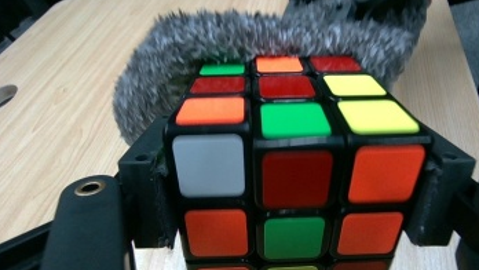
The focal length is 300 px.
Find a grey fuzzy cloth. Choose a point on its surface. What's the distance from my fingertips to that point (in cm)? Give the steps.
Where the fingertips would meet: pixel (286, 141), depth ~ 11.2 cm
Grey fuzzy cloth: pixel (205, 36), depth ~ 10.4 cm
Ahead = object depth - fingertip depth = 10.4 - 11.2 = -0.8 cm
Right of the fingertips ~ -2.9 cm
Down from the fingertips ~ -3.7 cm
Total distance = sqrt(ahead**2 + right**2 + down**2) = sqrt((-0.8)**2 + (-2.9)**2 + (-3.7)**2) = 4.8 cm
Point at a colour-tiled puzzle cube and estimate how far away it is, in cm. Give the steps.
Pixel: (297, 146)
Opposite edges: (172, 182), (420, 169)
Apparent size = sqrt((420 - 172)**2 + (182 - 169)**2) = 248 px
Actual size ~ 6.0 cm
Depth = focal length * actual size / apparent size = 300 * 6.0 / 248 = 7.3 cm
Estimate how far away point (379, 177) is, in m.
0.072
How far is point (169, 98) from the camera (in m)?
0.115
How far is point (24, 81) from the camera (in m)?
0.383
